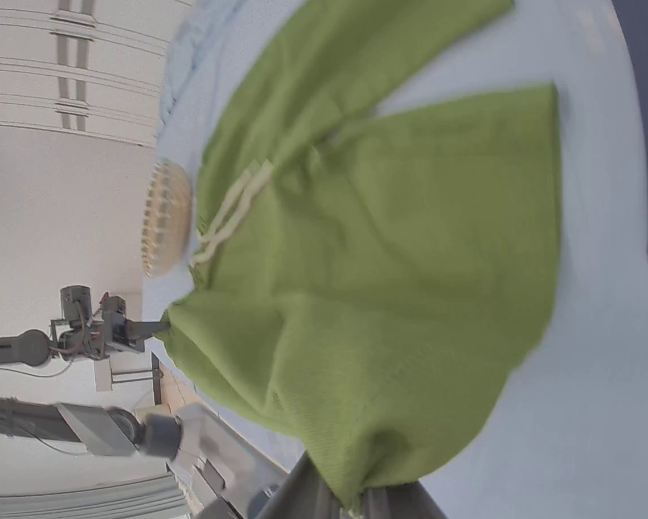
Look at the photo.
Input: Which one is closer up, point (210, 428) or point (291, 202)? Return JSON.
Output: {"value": "point (291, 202)"}
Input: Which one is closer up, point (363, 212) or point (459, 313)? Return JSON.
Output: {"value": "point (459, 313)"}
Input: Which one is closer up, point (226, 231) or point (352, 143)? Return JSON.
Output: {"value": "point (352, 143)"}
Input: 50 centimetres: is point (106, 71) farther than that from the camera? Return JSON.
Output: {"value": true}
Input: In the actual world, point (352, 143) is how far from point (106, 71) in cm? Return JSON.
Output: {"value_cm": 199.7}
